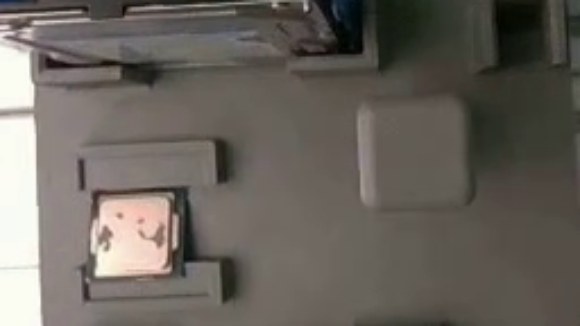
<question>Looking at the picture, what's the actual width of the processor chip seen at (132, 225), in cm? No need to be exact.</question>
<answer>3 cm</answer>
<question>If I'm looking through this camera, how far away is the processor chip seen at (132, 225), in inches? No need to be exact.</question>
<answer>14 in</answer>
